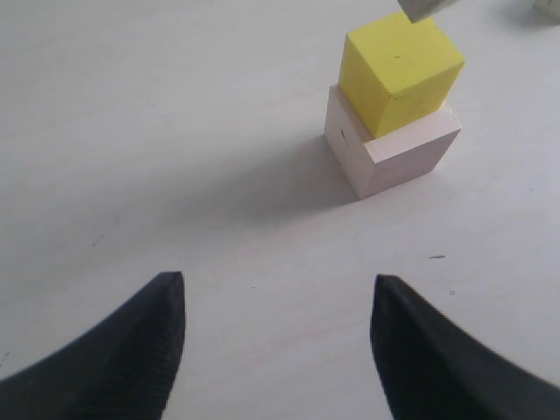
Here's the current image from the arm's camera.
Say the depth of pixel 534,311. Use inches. ~14 inches.
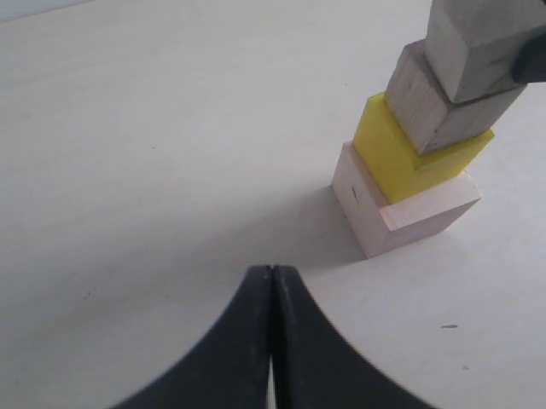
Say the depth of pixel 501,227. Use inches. ~15 inches.
